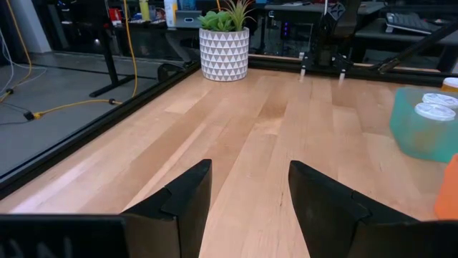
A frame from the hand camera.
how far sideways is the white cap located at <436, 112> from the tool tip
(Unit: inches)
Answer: 10.9 to the right
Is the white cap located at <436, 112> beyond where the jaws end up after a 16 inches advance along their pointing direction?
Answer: No.
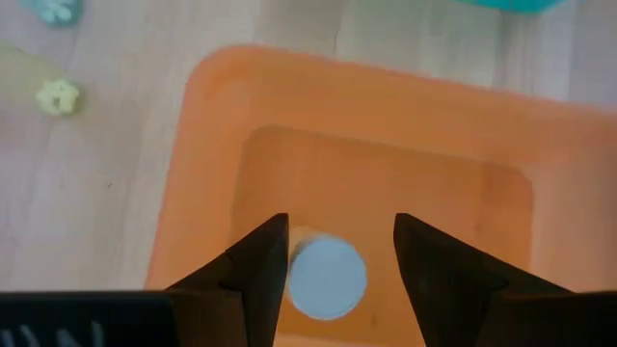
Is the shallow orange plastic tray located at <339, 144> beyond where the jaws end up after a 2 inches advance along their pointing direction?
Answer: Yes.
